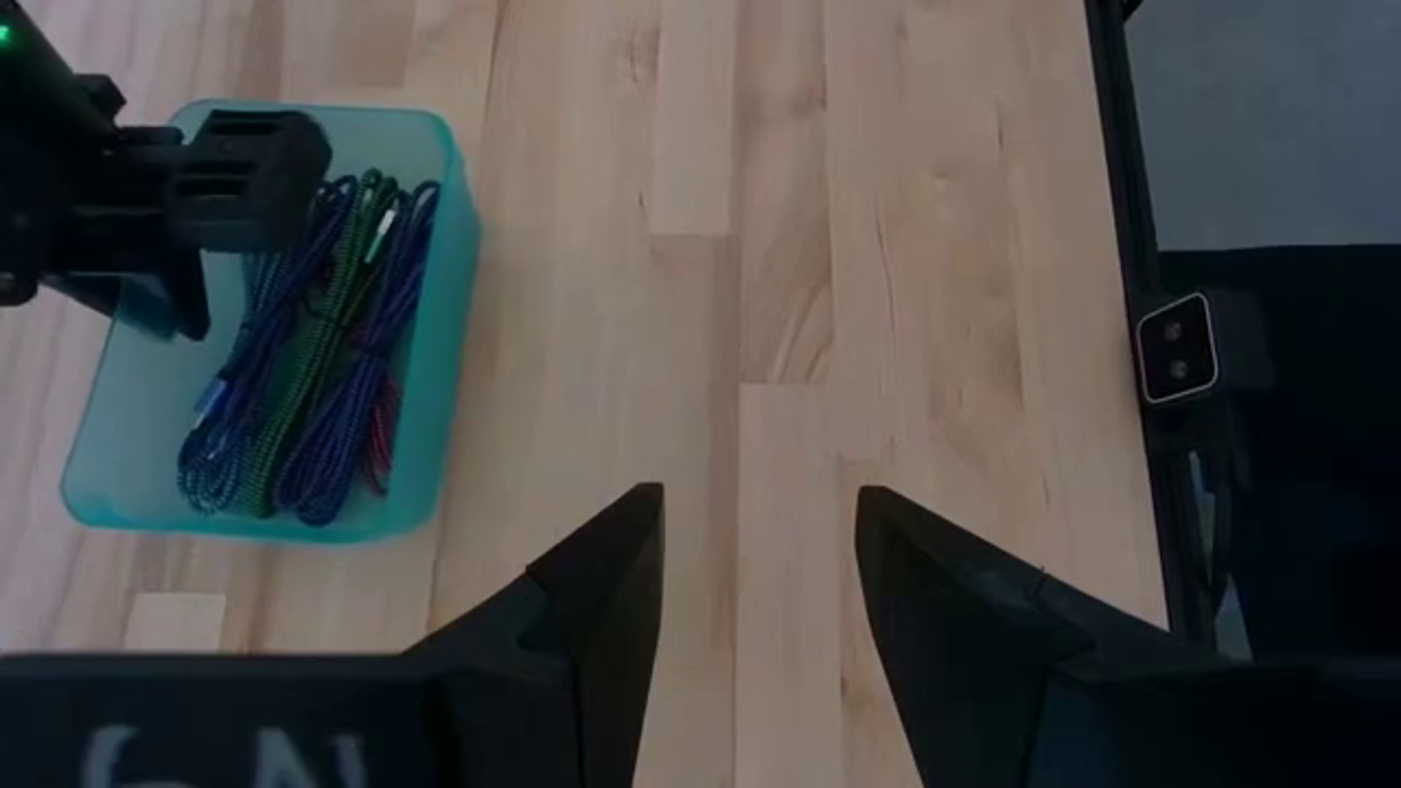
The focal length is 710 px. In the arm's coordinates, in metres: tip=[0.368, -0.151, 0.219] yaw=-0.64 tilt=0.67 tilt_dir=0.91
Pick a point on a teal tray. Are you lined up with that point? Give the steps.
Teal tray: at (158, 371)
Where the gripper would land if lowered straight down: (719, 601)
Offset right in the picture ≈ -0.269 m
Offset up in the picture ≈ 0.104 m
Picture right, in the arm's axes = (cos(yaw), sin(yaw)) = (cos(-0.64), sin(-0.64)) = (0.802, -0.597)
Picture up, in the arm's axes = (-sin(yaw), cos(yaw)) = (0.597, 0.802)
Move = offset right × picture right + offset up × picture up = -0.269 × (0.802, -0.597) + 0.104 × (0.597, 0.802) = (-0.154, 0.244) m
New position = tip + move = (0.368, -0.151) + (-0.154, 0.244) = (0.214, 0.093) m
Length of the move = √((-0.154)² + 0.244²) = 0.289 m
Lined up (within 0.02 m)? 0.289 ≥ 0.02, so no
